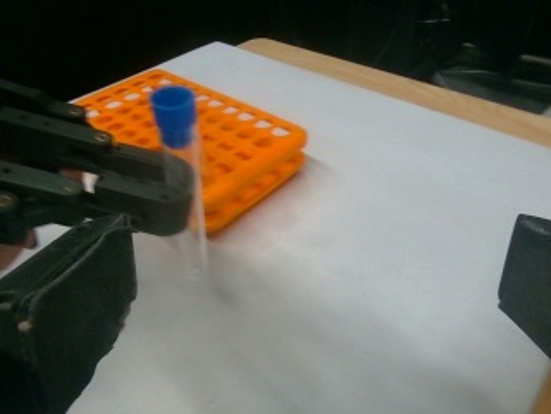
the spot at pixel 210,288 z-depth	273 mm
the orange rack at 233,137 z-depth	331 mm
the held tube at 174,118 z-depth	134 mm
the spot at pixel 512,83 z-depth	1699 mm
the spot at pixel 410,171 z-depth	351 mm
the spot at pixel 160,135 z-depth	140 mm
